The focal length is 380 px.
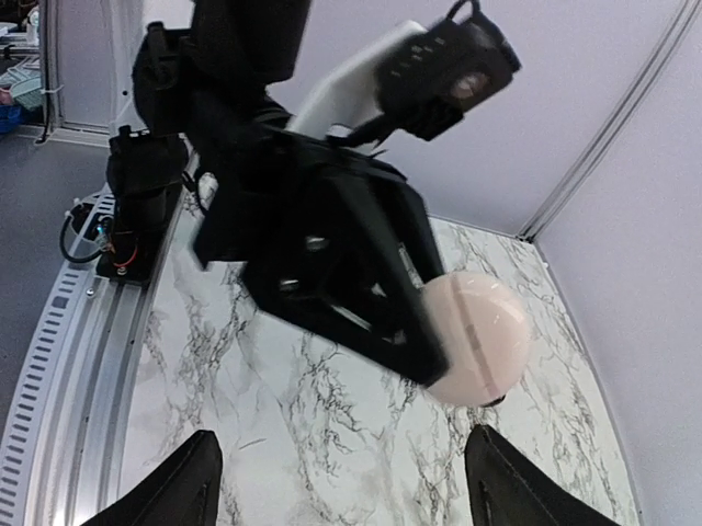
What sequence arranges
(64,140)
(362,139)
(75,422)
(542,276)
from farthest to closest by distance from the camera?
(542,276)
(64,140)
(75,422)
(362,139)

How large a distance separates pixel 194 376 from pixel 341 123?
0.305 metres

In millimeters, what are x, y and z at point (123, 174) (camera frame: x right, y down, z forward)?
(-226, -89, 341)

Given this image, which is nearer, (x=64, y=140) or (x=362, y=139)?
(x=362, y=139)

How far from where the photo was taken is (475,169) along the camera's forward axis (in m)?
0.697

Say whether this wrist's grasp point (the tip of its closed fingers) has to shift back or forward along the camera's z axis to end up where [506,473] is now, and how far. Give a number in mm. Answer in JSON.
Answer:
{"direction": "back", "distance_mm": 23}

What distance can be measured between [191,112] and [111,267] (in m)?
0.266

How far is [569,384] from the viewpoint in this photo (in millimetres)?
521

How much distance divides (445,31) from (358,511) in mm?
379

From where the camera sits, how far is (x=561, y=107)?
1.962 ft

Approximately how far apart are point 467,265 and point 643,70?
1.847ft

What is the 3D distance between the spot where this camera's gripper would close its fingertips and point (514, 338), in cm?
6.4

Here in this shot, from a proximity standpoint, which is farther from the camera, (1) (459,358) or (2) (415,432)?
(2) (415,432)

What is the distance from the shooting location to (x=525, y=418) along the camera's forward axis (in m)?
0.450

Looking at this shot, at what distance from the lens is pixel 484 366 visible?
111 mm

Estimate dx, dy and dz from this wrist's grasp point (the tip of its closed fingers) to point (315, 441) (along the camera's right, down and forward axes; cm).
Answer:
(-2.8, 12.9, 25.6)

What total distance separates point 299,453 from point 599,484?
454 millimetres

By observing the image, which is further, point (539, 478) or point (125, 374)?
point (125, 374)

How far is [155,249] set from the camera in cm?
42.6

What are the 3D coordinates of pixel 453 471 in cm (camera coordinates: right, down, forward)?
(12.6, 23.8, 36.9)

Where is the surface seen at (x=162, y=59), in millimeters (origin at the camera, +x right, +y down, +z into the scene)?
(-114, -128, 200)

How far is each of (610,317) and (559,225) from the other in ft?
0.825

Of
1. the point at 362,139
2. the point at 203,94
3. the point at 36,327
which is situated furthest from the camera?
the point at 36,327

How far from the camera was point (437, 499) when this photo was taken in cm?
34.2

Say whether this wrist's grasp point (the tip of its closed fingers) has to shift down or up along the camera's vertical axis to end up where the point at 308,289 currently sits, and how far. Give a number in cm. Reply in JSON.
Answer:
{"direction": "up", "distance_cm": 4.1}

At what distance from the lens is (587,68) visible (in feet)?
1.757

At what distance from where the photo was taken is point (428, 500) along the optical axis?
0.338 meters
